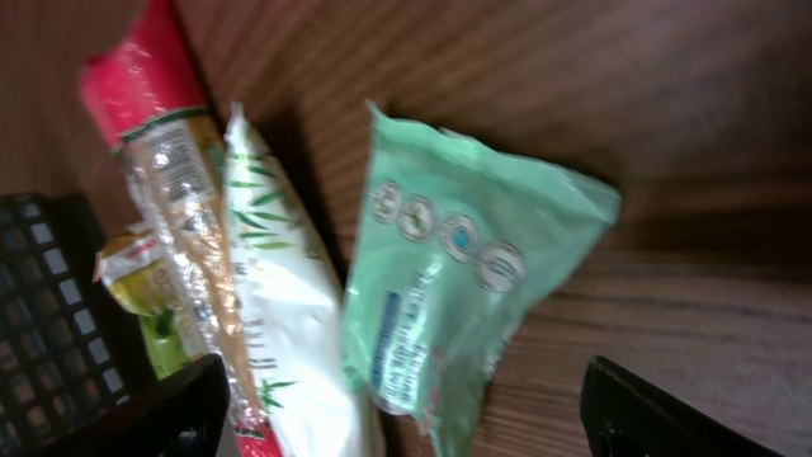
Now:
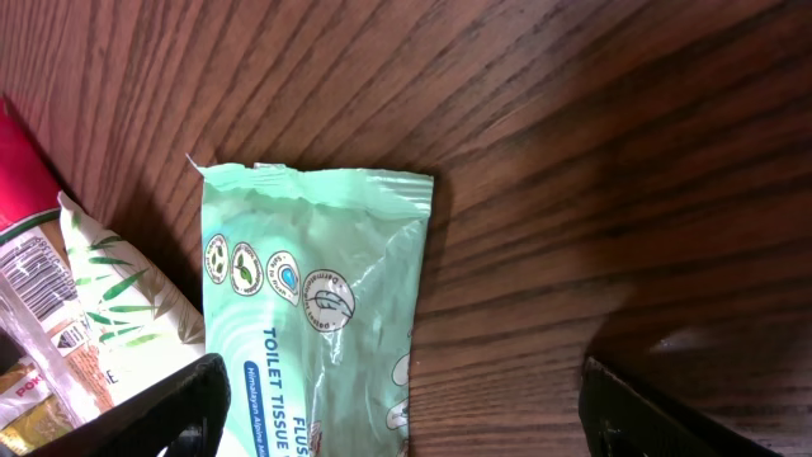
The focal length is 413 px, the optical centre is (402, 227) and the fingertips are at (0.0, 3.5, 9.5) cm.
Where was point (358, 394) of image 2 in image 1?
[483, 342]
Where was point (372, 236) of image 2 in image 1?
[553, 226]
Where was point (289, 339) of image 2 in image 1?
[439, 286]
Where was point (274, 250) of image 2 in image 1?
[454, 212]
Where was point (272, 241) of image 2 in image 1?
[453, 204]
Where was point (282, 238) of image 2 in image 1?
[464, 203]
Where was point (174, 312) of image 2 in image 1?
[304, 229]
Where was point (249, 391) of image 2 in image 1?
[383, 316]
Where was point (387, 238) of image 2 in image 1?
[569, 231]
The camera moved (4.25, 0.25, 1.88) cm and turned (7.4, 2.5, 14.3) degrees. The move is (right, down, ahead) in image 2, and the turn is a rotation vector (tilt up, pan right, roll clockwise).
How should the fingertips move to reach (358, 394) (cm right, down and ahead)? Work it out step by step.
Match in image 1: (483, 342)
Lens distortion: small
With the camera's turn undone = (483, 342) rotated by (-7.4, -2.5, -14.3) degrees = (501, 377)
Disparity in x = 501 - 358 = 143 px
Pixels from centre = 501 - 402 = 99 px
Depth = (focal length * move right - pixels from centre * move ahead) / disparity = (413 * 4.25 - 99 * 1.88) / 143 = (1755.25 - 186.12) / 143 = 1569.13 / 143 = 11.0 cm
Right of the camera = (x - centre x) * depth / focal length = (358 - 402) * 11.0 / 413 = -1.2 cm
Down from the camera = (y - centre y) * depth / focal length = (394 - 227) * 11.0 / 413 = 4.4 cm
Offset = (right, down, depth) - fingertips = (-1.2, 4.4, 11.0) - (0.0, 3.5, 9.5) = (-1.2, 0.9, 1.5) cm
Between the fingers? maybe
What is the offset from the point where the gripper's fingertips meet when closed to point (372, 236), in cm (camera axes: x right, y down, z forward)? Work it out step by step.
Match in image 1: (553, 226)
Lens distortion: small
With the camera's turn undone = (553, 226) rotated by (-7.4, -2.5, -14.3) degrees = (535, 244)
Disparity in x = 535 - 372 = 163 px
Pixels from centre = 535 - 402 = 133 px
Depth = (focal length * move right - pixels from centre * move ahead) / disparity = (413 * 4.25 - 133 * 1.88) / 163 = (1755.25 - 250.04) / 163 = 1505.21 / 163 = 9.2 cm
Right of the camera = (x - centre x) * depth / focal length = (372 - 402) * 9.2 / 413 = -0.7 cm
Down from the camera = (y - centre y) * depth / focal length = (236 - 227) * 9.2 / 413 = 0.2 cm
Offset = (right, down, depth) - fingertips = (-0.7, 0.2, 9.2) - (0.0, 3.5, 9.5) = (-0.7, -3.3, -0.3) cm
Between the fingers? no
